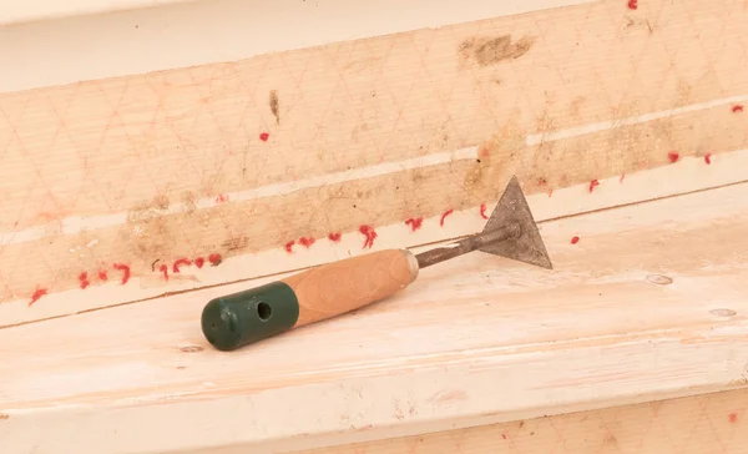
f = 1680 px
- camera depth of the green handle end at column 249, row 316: 94.9 centimetres
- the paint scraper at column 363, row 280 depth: 100.4 centimetres
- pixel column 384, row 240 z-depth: 112.0 centimetres
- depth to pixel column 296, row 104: 108.0 centimetres
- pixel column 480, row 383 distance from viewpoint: 92.8 centimetres
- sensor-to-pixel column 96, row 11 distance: 101.1 centimetres
